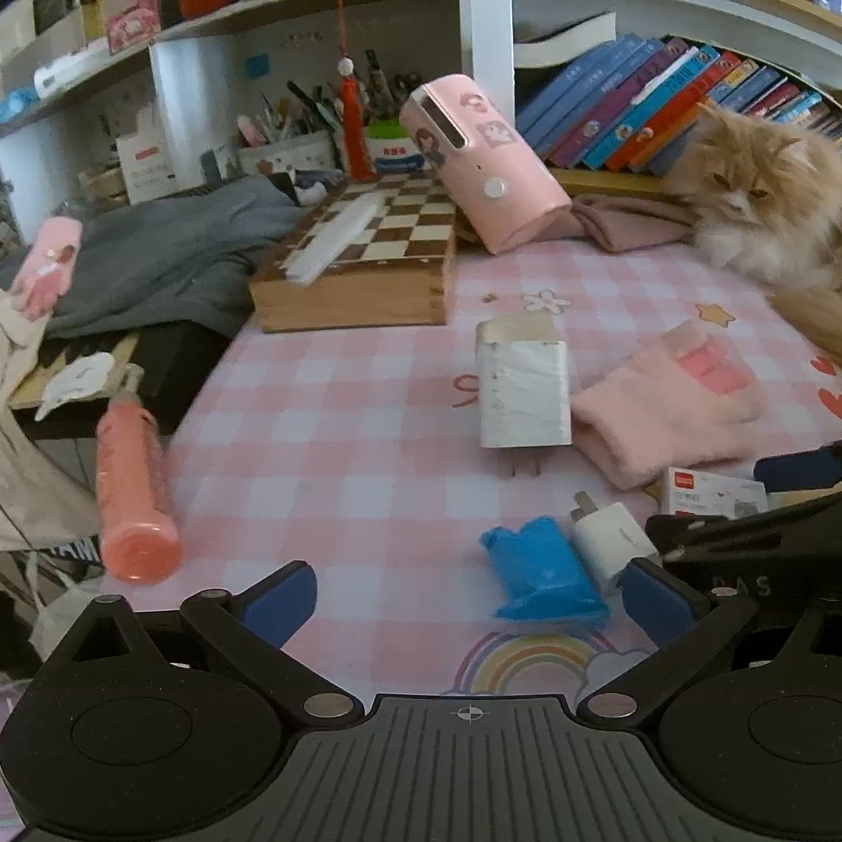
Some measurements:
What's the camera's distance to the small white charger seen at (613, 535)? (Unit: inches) 7.4 in
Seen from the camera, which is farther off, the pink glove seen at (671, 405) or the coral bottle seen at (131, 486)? the pink glove
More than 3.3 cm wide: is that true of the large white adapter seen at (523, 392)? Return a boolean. true
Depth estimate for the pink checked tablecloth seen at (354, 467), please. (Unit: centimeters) 25.0 cm
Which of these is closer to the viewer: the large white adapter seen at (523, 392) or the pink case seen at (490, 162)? the large white adapter
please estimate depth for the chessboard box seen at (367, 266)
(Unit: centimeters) 31.2 cm
